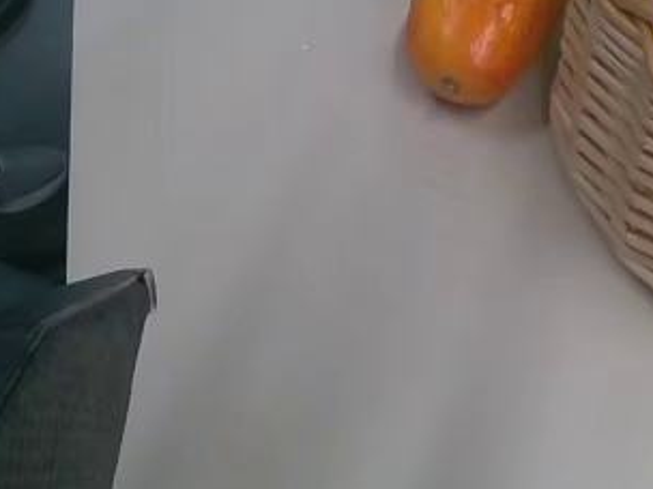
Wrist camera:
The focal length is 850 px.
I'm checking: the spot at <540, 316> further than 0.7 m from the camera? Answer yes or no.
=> No
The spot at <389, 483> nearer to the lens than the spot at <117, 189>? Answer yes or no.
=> Yes
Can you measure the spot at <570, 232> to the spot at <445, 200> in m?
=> 0.047
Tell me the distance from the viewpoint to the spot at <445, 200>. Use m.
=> 0.312
